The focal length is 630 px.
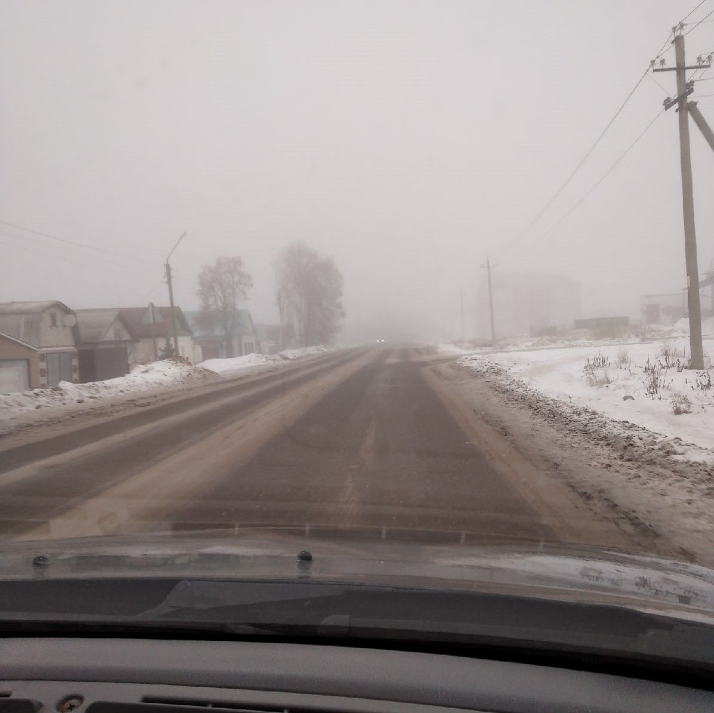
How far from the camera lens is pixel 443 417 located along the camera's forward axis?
12.0 metres

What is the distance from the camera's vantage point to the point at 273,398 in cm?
1645

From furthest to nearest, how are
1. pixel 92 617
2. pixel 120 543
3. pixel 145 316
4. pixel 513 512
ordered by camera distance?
pixel 145 316
pixel 513 512
pixel 120 543
pixel 92 617

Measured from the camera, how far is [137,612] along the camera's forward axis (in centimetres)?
283

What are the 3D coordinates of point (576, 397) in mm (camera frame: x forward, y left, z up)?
(13867, -4802, -889)

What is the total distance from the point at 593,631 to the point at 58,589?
7.88 ft

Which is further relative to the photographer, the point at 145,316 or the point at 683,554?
the point at 145,316

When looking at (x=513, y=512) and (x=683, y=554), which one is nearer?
(x=683, y=554)

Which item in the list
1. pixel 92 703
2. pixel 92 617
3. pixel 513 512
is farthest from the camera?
pixel 513 512

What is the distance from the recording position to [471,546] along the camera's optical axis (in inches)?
158

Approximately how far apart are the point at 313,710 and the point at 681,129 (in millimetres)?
17050

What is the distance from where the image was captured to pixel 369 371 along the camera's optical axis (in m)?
26.0

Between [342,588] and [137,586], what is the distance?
3.23 feet

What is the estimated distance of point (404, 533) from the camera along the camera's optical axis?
476 centimetres

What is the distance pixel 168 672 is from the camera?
243 cm

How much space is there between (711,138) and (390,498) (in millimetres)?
13090

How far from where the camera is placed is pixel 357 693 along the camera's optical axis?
228 cm

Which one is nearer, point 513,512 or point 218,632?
point 218,632

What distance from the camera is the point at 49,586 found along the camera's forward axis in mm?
3004

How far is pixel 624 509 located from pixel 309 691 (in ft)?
15.0

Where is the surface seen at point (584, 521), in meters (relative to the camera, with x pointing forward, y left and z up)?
(5.57, -2.00, -1.45)

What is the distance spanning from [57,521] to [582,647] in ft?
16.1

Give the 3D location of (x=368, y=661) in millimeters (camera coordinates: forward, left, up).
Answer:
(2461, -43, -1187)
